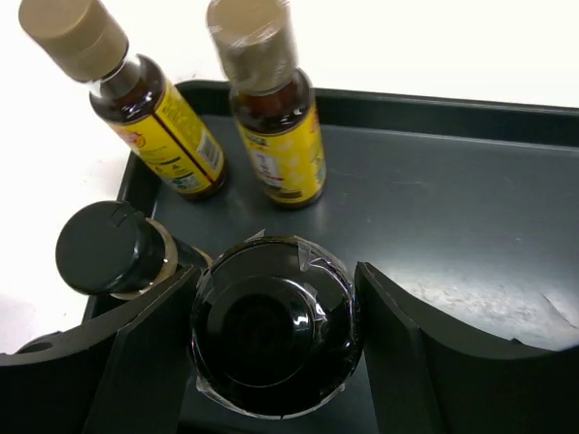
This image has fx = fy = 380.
Input: Need to know the nearer one: the surface at (154, 414) or the surface at (153, 99).
Output: The surface at (154, 414).
Input: Depth reading at the surface at (243, 173)?
Output: 10.8 inches.
Input: Estimate the distance between the camera and the surface at (546, 201).
Output: 9.6 inches.
Input: Tell me the depth offset from the surface at (95, 18) to the surface at (17, 38).
Output: 7.9 inches.
